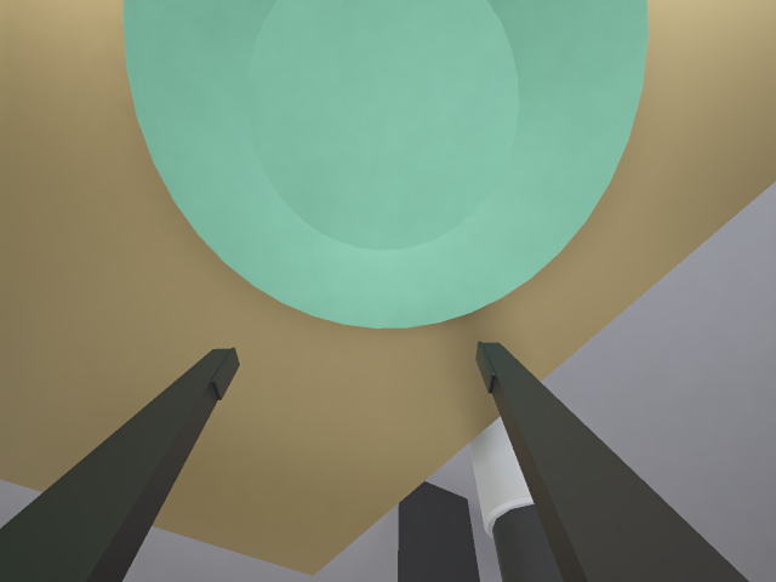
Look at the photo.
To line up with the plate at pixel column 386, row 140, the gripper must shift right.
Straight-line range from the fingertips to the spot at column 351, row 389: 15.0 cm.
Moving straight along its axis, the tool tip reaches the level of the plate at pixel column 386, row 140 after 8.6 cm.
